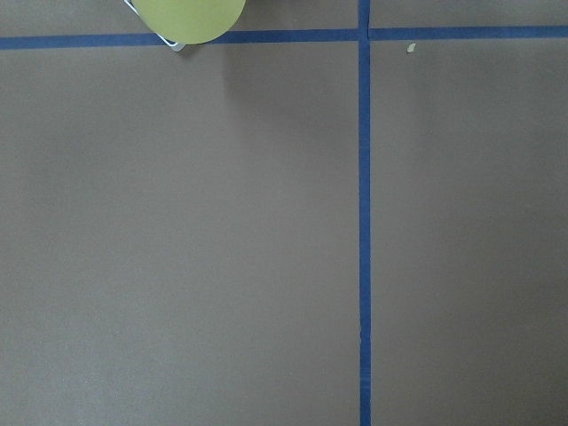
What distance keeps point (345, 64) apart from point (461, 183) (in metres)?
0.14

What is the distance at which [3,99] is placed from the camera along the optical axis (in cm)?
34.8

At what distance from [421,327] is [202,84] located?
287mm

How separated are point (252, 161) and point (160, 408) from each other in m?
0.24

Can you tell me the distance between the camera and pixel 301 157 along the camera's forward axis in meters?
0.35

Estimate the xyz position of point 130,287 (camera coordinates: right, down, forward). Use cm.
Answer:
(-13.7, 6.4, 36.6)

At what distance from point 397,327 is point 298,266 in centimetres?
10.5

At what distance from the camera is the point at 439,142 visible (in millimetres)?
355

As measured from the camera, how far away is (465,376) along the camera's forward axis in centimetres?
37.7

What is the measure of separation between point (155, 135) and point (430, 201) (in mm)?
244

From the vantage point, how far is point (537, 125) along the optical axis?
35.4 centimetres

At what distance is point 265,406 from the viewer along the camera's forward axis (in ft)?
1.24

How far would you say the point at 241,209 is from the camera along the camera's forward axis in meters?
0.36

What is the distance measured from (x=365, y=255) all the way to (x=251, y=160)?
13.0cm

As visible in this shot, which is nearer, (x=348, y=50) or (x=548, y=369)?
(x=348, y=50)

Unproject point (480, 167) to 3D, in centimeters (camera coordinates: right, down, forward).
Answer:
(17.0, -4.2, 35.7)

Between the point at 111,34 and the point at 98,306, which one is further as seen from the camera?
the point at 98,306

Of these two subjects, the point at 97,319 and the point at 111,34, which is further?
the point at 97,319

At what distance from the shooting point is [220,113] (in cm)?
35.1

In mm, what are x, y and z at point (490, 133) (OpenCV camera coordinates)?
(177, -70, 354)

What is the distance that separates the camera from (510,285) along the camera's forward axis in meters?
0.37
